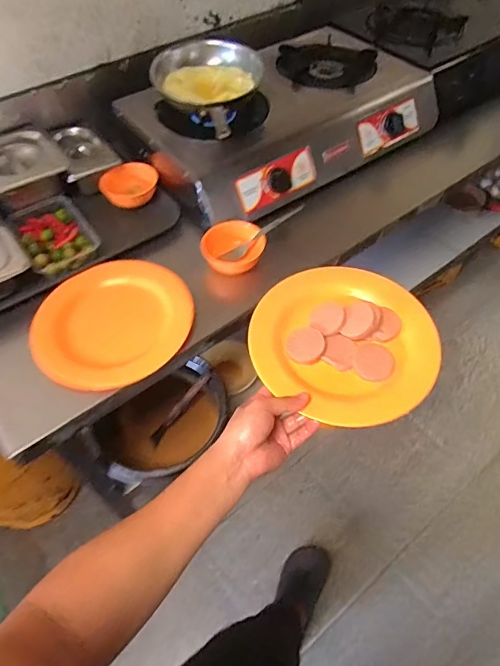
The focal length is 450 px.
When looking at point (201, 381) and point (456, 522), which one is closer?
point (201, 381)

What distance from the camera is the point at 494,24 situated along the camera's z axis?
112.7 centimetres

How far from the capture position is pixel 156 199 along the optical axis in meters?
0.877

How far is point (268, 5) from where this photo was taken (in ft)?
3.380

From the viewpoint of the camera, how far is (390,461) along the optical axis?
143.0 centimetres

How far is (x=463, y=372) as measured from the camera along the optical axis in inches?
62.55

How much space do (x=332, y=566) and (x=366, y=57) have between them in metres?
1.292

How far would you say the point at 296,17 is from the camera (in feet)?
3.528

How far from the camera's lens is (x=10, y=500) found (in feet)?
3.633

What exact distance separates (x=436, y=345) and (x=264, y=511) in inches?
37.71

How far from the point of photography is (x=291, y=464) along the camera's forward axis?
1.419 m

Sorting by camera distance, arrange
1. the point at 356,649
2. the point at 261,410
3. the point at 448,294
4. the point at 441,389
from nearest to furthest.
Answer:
the point at 261,410, the point at 356,649, the point at 441,389, the point at 448,294

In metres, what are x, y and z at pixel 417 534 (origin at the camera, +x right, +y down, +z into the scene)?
(0.485, 0.585, 1.306)

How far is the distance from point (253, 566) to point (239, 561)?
0.140ft

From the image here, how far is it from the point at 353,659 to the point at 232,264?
3.472 feet

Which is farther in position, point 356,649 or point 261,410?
point 356,649

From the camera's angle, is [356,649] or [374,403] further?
[356,649]

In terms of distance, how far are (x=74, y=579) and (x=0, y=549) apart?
1120mm

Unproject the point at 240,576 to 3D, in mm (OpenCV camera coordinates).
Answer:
(-27, 681, 1262)

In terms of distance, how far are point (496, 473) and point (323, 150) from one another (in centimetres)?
113.8

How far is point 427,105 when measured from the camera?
93.8 centimetres

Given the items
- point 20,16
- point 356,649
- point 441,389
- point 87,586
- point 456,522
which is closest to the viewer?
point 87,586

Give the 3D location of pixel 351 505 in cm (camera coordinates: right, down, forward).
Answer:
(30.4, 51.7, 135.4)
